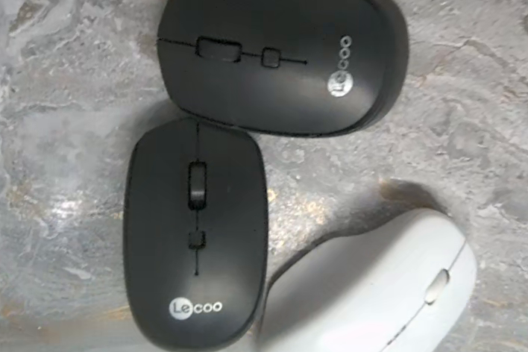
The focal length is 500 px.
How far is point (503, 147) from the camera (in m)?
0.230
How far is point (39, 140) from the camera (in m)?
0.205
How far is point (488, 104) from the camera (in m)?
0.224
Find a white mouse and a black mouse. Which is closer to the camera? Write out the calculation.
White mouse: at (367, 301), depth ~ 20.7 cm
Black mouse: at (283, 52), depth ~ 17.9 cm
Compare the depths: 17.9 < 20.7
Closer to the camera: black mouse
